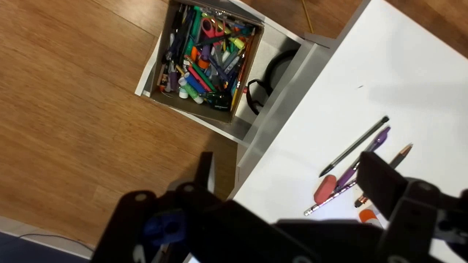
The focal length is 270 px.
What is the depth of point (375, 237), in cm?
8.8
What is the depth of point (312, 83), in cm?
41.3
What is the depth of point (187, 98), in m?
0.679
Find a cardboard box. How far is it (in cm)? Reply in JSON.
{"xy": [202, 110], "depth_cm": 65.8}
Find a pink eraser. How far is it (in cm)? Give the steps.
Location: (325, 188)
Edges: (316, 202), (334, 175)
Span in pixels = √((334 - 316)² + (202 - 175)²) = 32 px
Actual span ≈ 5.9 cm
Depth = focal length · actual span / span in pixels = 270 · 5.9 / 32 = 49.8 cm
